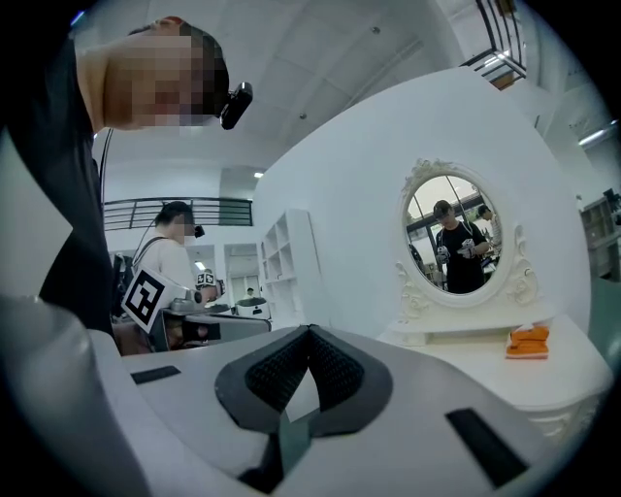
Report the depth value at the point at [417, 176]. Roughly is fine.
61cm
